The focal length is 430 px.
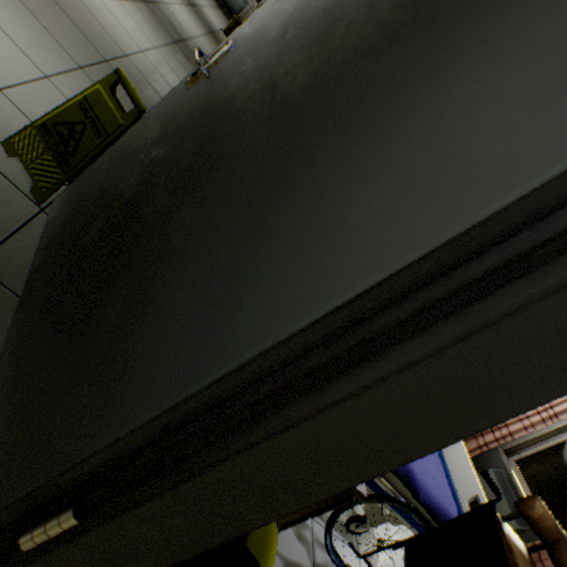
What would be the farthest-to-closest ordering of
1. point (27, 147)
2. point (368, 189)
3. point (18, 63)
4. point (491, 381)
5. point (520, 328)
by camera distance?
point (18, 63) → point (27, 147) → point (368, 189) → point (491, 381) → point (520, 328)

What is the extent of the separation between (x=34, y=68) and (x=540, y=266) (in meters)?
2.89

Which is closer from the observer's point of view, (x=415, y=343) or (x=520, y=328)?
(x=520, y=328)

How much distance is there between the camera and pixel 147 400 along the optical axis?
792 millimetres

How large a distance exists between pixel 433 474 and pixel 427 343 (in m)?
2.31

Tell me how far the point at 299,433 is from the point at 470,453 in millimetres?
5830

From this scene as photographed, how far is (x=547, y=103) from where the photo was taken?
1.98 feet

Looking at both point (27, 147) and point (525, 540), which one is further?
point (525, 540)

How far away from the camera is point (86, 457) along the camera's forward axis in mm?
812

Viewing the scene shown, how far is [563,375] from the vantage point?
0.61m

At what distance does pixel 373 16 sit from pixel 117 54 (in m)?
3.36

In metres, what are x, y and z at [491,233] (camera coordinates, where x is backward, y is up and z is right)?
(-0.58, 0.06, 0.28)

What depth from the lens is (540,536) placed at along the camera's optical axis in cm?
397

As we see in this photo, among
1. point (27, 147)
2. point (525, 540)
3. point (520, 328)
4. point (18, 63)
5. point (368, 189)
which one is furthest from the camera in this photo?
point (525, 540)

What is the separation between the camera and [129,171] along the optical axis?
5.14ft

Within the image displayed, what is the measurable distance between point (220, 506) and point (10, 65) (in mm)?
2567

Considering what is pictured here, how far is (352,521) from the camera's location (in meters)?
2.51

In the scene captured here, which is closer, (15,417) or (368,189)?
(368,189)

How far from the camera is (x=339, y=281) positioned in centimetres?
66

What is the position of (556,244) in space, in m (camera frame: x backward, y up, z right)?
(-0.57, 0.05, 0.36)

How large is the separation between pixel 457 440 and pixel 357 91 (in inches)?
27.8

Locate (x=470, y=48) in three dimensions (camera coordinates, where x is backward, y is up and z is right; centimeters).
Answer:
(-78, 40, 32)

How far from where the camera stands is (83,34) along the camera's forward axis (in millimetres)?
3420
